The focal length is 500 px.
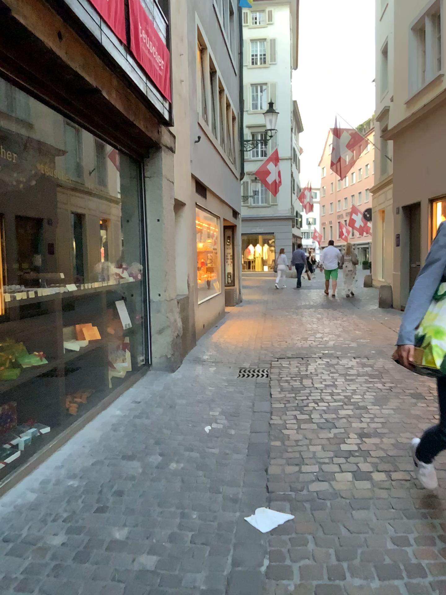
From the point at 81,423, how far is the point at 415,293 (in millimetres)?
2695

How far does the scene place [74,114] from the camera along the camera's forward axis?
3.87 m

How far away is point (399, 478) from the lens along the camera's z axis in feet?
9.40

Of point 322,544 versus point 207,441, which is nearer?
point 322,544

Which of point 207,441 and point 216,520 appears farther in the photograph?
point 207,441

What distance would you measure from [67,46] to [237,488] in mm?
2873

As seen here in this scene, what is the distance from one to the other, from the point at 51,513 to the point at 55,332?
52.2 inches

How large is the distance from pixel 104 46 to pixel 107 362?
2698mm

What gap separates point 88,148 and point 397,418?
11.2ft

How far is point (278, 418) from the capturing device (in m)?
4.08

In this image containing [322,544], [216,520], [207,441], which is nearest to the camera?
[322,544]

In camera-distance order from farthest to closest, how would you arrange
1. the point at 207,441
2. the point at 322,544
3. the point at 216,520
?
the point at 207,441, the point at 216,520, the point at 322,544

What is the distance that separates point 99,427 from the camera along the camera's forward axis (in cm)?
378

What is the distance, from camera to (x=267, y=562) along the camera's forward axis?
84.7 inches

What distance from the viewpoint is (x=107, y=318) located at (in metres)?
4.66

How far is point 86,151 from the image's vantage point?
4.36m

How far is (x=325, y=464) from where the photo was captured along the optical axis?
3107 millimetres

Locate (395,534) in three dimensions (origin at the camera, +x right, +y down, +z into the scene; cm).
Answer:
(80, 113, 230)

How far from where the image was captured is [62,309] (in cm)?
389

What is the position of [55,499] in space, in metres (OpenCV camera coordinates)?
(-0.90, 1.12, 2.68)

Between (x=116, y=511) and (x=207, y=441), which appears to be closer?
(x=116, y=511)

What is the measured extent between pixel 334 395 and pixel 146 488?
90.5 inches

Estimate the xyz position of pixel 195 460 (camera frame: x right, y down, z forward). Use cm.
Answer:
(-18, 110, 325)
